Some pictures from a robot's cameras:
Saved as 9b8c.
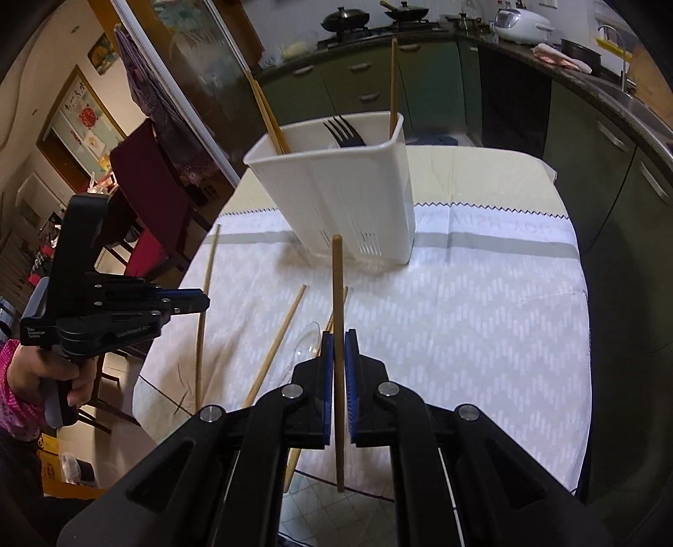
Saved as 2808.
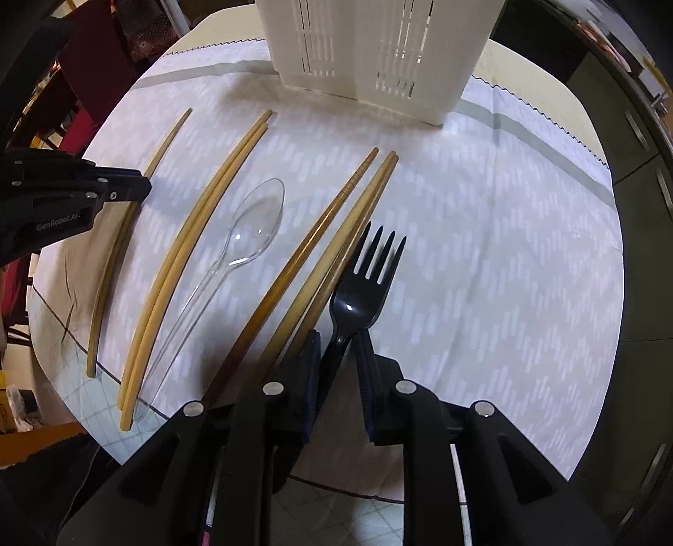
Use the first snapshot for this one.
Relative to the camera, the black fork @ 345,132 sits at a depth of 21.8 cm.
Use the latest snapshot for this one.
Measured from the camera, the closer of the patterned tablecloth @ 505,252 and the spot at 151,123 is the patterned tablecloth @ 505,252.
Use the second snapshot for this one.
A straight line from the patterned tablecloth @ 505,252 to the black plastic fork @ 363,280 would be 9.2 cm long.
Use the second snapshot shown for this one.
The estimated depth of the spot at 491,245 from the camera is 13.5 cm.
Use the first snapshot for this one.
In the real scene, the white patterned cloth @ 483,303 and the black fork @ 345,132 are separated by 21.8 cm, point to point.
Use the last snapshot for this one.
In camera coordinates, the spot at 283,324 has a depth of 13.1 cm.
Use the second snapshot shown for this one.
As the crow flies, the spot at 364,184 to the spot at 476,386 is 13.4 cm.
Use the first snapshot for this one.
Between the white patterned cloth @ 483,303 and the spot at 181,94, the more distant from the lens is the spot at 181,94.
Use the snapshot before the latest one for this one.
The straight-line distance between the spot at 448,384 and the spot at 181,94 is 117.5 cm.
